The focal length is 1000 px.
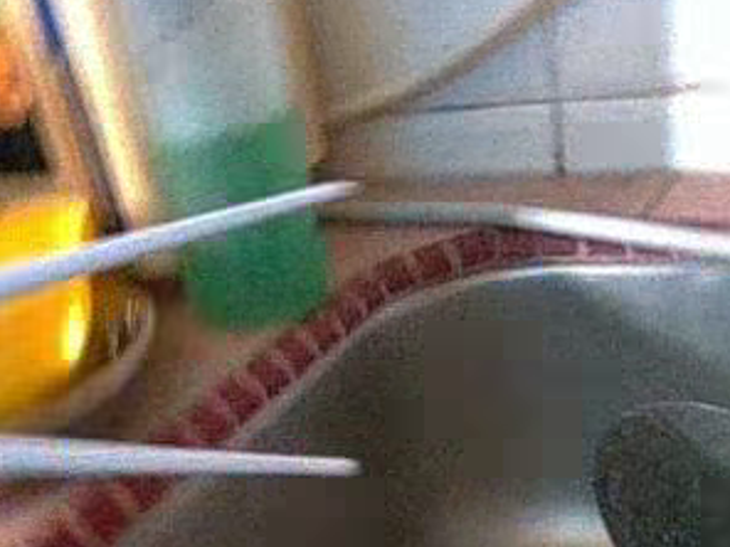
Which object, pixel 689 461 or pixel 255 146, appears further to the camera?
pixel 255 146

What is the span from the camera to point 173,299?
448 mm

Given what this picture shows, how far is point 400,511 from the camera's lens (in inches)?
17.92

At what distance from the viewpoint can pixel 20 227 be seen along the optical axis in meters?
0.405

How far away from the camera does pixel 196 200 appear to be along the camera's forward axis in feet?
1.308

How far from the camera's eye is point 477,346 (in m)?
0.462

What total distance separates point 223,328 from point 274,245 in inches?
1.73

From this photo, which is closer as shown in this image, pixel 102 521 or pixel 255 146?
pixel 102 521

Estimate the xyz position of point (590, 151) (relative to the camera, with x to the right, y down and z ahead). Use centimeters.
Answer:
(10.9, -5.9, 52.0)

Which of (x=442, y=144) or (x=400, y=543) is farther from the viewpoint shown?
(x=442, y=144)

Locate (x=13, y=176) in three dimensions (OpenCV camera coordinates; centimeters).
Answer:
(-16.6, -4.6, 45.9)

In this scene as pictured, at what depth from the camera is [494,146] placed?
543 millimetres

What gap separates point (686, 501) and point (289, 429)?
1.016 ft

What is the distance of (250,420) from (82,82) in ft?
0.532

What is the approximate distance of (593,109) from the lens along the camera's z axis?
0.513m

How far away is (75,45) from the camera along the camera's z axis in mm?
410

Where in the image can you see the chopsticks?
(82,262)

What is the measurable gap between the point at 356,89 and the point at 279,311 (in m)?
0.189
